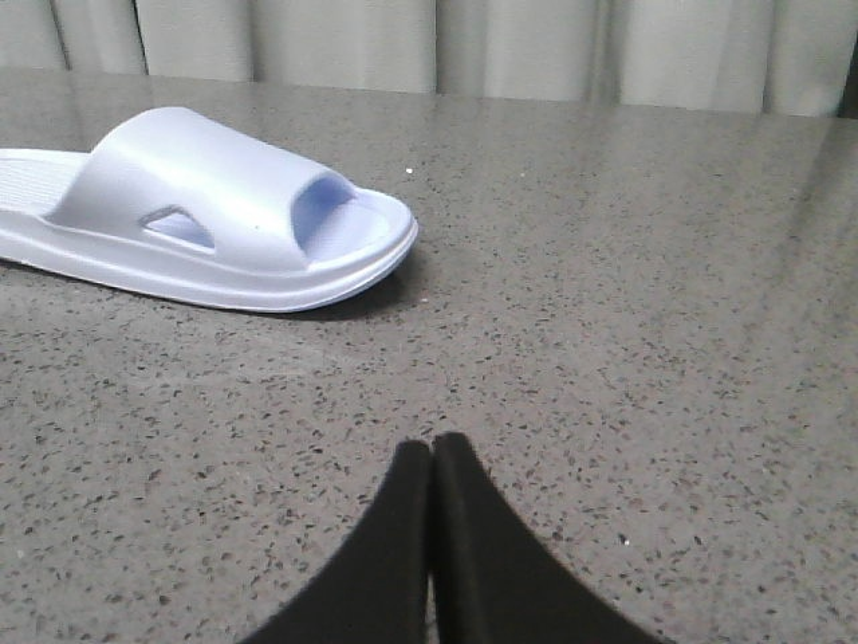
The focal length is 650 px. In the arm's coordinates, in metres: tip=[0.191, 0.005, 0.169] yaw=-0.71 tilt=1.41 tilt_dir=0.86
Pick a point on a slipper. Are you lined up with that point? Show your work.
Slipper: at (216, 213)
Going straight down, the gripper lands: below the picture
Gap right in the picture ≈ -0.083 m
Gap up in the picture ≈ 0.159 m
Picture right, in the arm's axes = (cos(yaw), sin(yaw)) = (cos(-0.71), sin(-0.71)) = (0.758, -0.652)
Picture up, in the arm's axes = (-sin(yaw), cos(yaw)) = (0.652, 0.758)
Move = gap right × picture right + gap up × picture up = -0.083 × (0.758, -0.652) + 0.159 × (0.652, 0.758) = (0.041, 0.175) m
Target = tip + move = (0.191, 0.005) + (0.041, 0.175) = (0.232, 0.180) m
Distance to move = √(0.041² + 0.175²) = 0.180 m
Lined up (within 0.02 m)? 0.180 ≥ 0.02, so no
